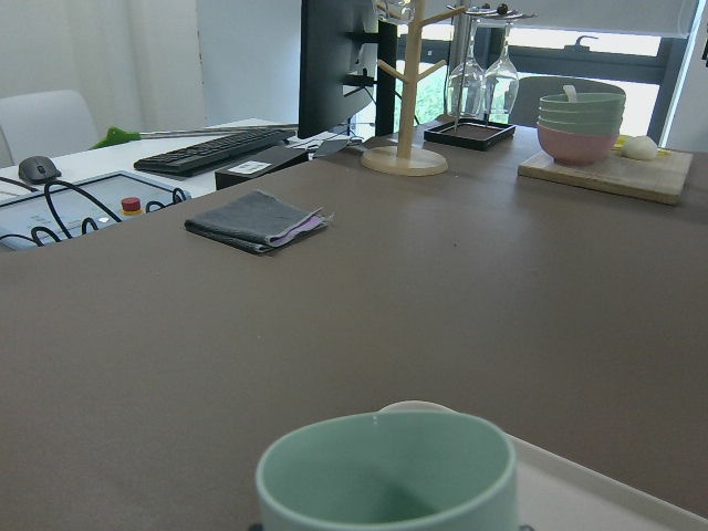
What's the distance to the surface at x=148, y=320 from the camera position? Maybe 422 millimetres.
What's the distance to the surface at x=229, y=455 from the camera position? Maybe 299 millimetres.
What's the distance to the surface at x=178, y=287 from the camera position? Maybe 473 millimetres.
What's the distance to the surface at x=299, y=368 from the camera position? Maybe 373 millimetres.
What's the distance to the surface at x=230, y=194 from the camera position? Maybe 711 millimetres.
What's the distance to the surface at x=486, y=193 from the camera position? Maybe 760 millimetres.
